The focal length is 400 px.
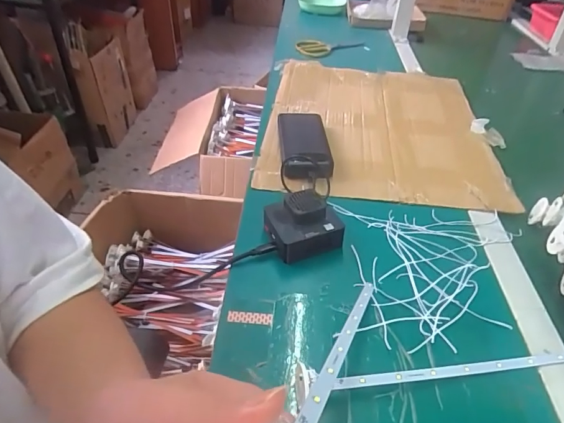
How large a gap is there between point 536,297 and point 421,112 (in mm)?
428

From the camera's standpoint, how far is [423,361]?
362 mm

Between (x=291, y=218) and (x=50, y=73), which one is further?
(x=50, y=73)

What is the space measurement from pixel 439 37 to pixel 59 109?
5.367 ft

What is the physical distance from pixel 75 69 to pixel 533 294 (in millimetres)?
2025

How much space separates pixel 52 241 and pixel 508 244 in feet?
1.621

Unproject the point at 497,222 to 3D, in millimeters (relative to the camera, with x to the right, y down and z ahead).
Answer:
(287, 15, 524)

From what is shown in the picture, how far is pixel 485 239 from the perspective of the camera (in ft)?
1.622

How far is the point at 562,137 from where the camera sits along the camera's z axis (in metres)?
0.800

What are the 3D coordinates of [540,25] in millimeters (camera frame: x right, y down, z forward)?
(868, -623, 1341)

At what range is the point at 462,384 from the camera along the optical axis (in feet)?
1.128

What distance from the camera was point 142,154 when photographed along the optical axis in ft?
6.818

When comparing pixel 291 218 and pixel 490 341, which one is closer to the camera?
pixel 490 341

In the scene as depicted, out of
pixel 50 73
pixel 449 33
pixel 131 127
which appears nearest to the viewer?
pixel 449 33

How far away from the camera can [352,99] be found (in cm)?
80.0

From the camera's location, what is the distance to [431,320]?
39.6 centimetres

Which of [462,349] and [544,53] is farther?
[544,53]

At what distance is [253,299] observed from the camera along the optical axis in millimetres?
419

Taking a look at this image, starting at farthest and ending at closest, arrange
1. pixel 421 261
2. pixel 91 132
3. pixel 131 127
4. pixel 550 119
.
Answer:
pixel 131 127 → pixel 91 132 → pixel 550 119 → pixel 421 261

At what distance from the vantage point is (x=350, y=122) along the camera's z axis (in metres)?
0.736

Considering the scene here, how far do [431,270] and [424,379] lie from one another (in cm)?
13.7

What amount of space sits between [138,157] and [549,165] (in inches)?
70.35

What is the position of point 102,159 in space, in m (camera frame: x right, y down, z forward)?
(-0.903, -0.259, 2.106)
